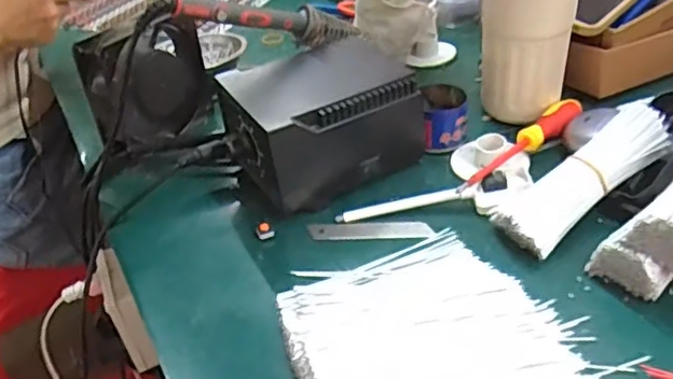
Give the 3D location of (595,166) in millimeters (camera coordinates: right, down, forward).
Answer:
(190, -17, 460)

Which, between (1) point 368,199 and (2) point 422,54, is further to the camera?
(2) point 422,54

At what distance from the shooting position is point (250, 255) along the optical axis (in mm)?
471

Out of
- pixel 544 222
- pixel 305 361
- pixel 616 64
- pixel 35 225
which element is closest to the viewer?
pixel 305 361

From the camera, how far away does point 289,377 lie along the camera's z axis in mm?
384

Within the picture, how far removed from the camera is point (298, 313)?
0.42 metres

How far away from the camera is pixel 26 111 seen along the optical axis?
32.24 inches

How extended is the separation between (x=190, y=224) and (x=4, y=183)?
471mm

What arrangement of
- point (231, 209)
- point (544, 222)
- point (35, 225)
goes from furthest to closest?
1. point (35, 225)
2. point (231, 209)
3. point (544, 222)

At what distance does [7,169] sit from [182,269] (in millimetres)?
503

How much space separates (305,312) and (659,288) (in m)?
0.23

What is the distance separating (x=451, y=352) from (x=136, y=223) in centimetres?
27.2

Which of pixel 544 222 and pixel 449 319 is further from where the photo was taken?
pixel 544 222

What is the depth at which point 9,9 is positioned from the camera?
0.71 meters

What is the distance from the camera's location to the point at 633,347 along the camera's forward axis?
380mm

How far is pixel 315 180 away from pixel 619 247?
0.22 m

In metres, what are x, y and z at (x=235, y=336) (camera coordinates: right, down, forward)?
(-0.066, 0.097, 0.414)

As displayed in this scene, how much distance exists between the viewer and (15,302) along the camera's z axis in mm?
952

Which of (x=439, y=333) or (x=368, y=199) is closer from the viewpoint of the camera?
(x=439, y=333)

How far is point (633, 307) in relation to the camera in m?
0.41

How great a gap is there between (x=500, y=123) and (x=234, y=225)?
26.1 cm

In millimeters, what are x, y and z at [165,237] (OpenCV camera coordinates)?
(-133, 37, 489)

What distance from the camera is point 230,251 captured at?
475 millimetres
